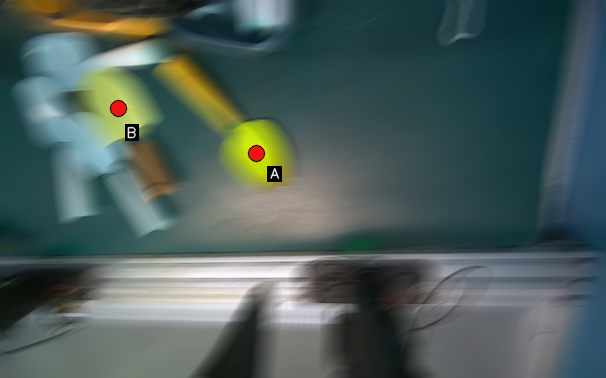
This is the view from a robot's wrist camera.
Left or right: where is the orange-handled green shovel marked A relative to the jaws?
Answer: left
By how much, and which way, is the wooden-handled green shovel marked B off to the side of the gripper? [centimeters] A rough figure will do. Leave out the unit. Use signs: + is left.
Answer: 28
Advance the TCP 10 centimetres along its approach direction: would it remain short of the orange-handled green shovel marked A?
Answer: Yes
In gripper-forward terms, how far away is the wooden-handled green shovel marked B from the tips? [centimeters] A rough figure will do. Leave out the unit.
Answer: 26
